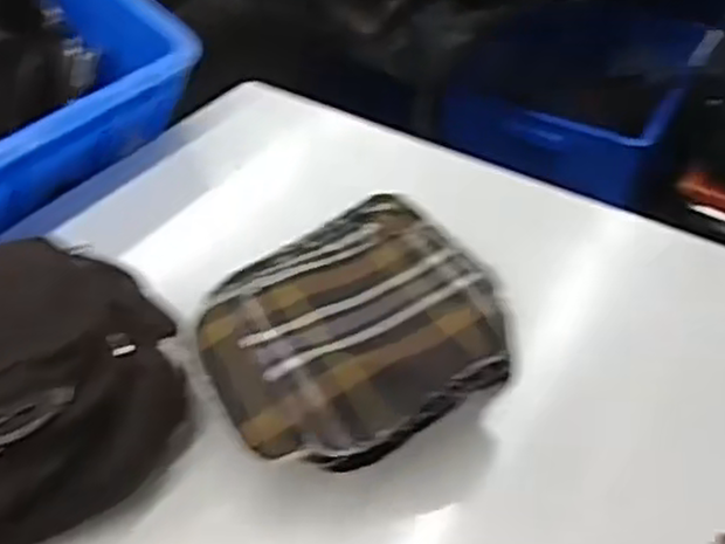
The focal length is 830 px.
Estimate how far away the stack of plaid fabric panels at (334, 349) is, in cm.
50.5
